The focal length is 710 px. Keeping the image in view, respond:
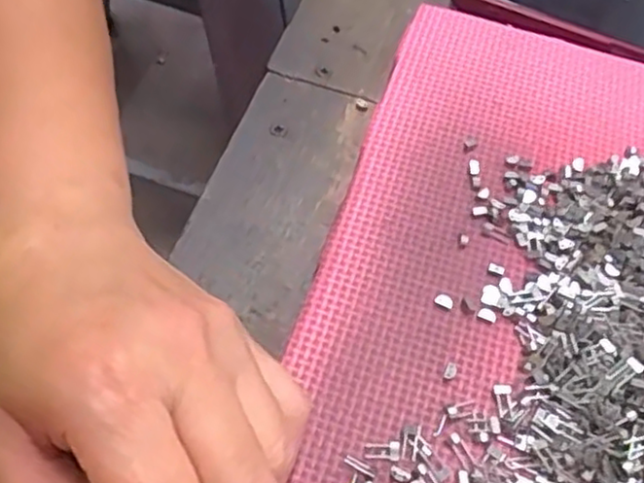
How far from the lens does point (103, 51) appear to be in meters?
0.303

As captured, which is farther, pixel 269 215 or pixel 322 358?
pixel 269 215

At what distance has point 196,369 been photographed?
179 millimetres

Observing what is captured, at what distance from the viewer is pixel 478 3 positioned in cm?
37.3

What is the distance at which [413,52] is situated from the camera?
0.351 metres

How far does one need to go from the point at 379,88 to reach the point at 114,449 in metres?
0.233

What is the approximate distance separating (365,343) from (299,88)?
14.5 cm

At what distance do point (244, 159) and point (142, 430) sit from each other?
175mm

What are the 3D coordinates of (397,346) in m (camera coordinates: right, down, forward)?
(0.028, 0.039, 0.263)

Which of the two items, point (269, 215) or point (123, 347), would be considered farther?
point (269, 215)

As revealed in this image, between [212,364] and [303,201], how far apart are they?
140mm

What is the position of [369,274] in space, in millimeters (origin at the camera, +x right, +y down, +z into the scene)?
(18, 13, 278)

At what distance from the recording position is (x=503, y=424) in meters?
0.248

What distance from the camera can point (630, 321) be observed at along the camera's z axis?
0.881ft

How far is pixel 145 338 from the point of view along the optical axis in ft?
0.572

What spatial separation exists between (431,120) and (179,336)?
0.186m

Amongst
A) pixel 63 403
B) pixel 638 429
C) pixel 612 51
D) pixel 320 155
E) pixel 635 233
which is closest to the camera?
pixel 63 403

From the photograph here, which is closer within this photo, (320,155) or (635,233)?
(635,233)

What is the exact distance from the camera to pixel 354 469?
0.776 ft

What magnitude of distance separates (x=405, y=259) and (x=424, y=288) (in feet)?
0.048

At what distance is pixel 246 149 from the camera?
327 mm

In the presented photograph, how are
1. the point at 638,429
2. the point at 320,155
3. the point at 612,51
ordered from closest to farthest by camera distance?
the point at 638,429 → the point at 320,155 → the point at 612,51

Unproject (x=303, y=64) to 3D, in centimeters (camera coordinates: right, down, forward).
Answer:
(-1.0, -8.9, 35.4)
